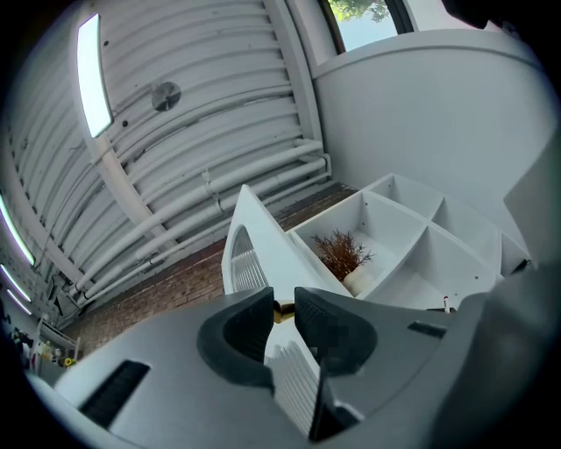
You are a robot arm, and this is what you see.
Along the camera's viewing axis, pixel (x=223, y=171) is 46.4 in out.
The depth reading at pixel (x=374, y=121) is 25.5 in.
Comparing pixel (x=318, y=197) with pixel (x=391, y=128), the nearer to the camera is pixel (x=391, y=128).
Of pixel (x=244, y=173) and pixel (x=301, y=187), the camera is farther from pixel (x=301, y=187).
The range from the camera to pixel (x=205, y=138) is 37.2 in.
